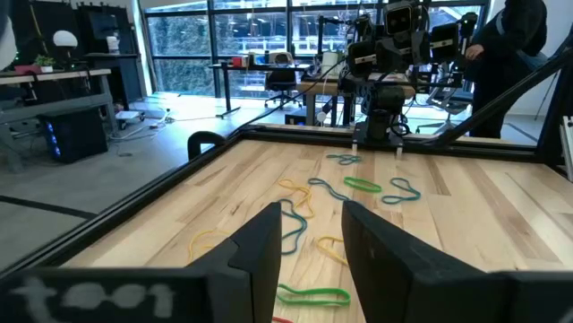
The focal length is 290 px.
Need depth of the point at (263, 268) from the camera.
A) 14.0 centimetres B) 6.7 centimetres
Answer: B)
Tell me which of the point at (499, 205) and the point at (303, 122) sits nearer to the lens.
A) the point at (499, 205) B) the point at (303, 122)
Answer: A)
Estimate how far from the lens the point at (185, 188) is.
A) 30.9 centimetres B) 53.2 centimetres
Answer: B)
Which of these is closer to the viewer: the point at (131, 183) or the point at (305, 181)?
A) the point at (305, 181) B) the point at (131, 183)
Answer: A)
